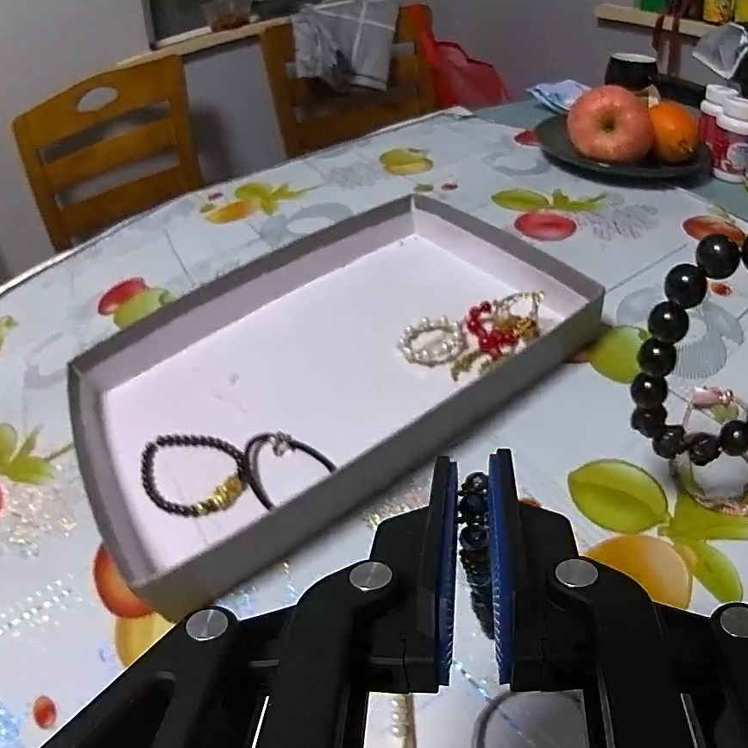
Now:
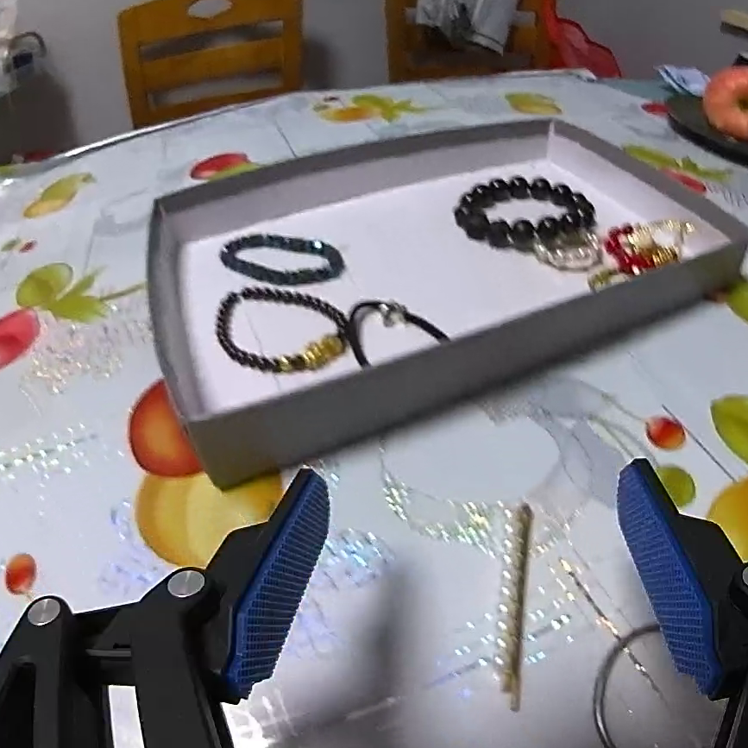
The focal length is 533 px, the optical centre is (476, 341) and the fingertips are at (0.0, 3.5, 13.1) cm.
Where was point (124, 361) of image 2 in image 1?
[77, 519]
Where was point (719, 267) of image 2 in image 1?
[577, 329]
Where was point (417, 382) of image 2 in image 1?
[310, 510]
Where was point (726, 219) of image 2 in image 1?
[579, 279]
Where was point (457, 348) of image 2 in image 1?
[341, 474]
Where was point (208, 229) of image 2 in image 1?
[120, 375]
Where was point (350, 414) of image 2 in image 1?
[261, 548]
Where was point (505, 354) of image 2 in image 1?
[379, 467]
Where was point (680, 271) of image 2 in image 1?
[538, 345]
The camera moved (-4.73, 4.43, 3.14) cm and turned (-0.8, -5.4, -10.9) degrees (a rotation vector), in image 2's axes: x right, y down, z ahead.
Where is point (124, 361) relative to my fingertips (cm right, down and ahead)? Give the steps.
In image 1: (77, 519)
Lens distortion: too large to triangulate
Estimated depth ≈ 21.2 cm
Right of the camera ≈ -16.7 cm
Down from the camera ≈ 1.0 cm
From the fingertips = (right, down, depth) − fingertips = (-16.7, 1.0, 21.2) − (0.0, 3.5, 13.1) = (-16.7, -2.5, 8.1) cm
Between the fingers? no
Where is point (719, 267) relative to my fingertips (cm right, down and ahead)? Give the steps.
In image 1: (577, 329)
Lens distortion: too large to triangulate
Estimated depth ≈ 26.2 cm
Right of the camera ≈ 13.0 cm
Down from the camera ≈ -3.9 cm
From the fingertips = (right, down, depth) − fingertips = (13.0, -3.9, 26.2) − (0.0, 3.5, 13.1) = (13.0, -7.4, 13.1) cm
Between the fingers? no
